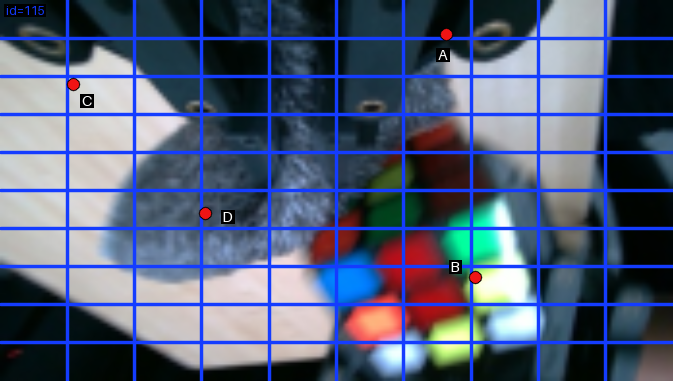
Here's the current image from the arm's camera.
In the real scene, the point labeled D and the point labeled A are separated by 7.8 cm, point to point.
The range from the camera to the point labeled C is 22.9 cm.
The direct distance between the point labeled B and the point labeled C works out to 27.0 cm.
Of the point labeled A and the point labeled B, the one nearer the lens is the point labeled A.
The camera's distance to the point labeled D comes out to 10.1 cm.
